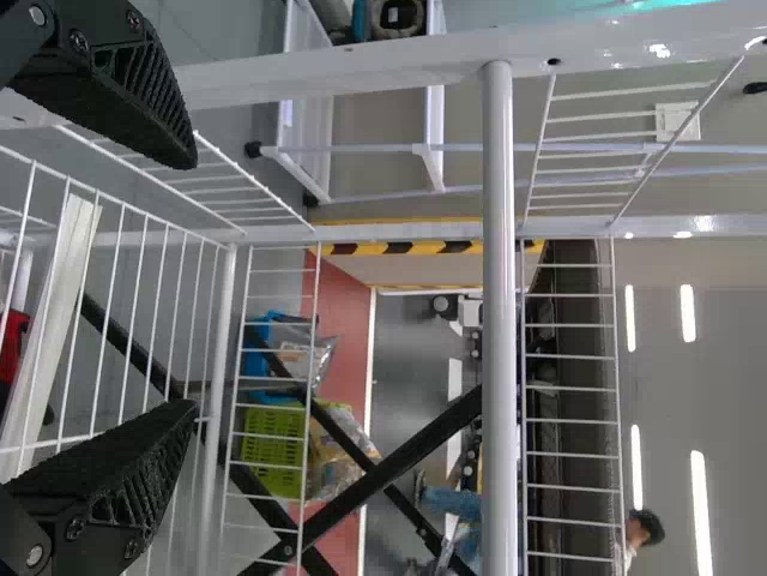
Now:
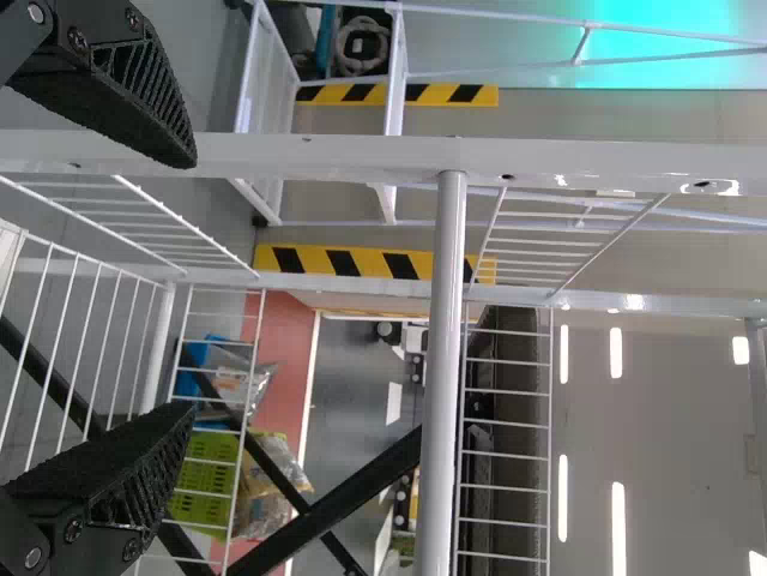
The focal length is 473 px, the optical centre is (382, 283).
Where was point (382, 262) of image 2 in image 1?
hidden
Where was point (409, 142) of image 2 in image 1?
[448, 38]
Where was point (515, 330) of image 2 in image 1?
[574, 263]
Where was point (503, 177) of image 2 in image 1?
[550, 62]
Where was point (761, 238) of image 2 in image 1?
out of view
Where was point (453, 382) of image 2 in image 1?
[509, 266]
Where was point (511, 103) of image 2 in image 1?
hidden
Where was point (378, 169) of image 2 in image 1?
[418, 69]
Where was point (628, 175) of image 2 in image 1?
[686, 38]
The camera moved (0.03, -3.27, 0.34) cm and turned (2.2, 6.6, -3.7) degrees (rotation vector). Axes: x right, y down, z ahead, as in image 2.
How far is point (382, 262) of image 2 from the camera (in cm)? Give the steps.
Match in image 1: hidden, so can't triangulate
Depth ≈ 151.2 cm
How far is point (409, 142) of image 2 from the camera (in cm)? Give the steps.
Match in image 1: (448, 38)
Lens distortion: small
With the camera's turn undone = (448, 38) rotated by (-2.2, -6.6, 3.7) degrees = (407, 66)
Parallax in y = 66 - 142 = -76 px
Pixels from centre = 66 - 283 = -217 px
Depth = (focal length * move down - pixels from centre * move ahead) / parallax = (473 * (-3.27) - (-217) * 0.34) / (-76) = (-1546.71 - (-73.78)) / (-76) = -1472.93 / (-76) = 19.4 cm
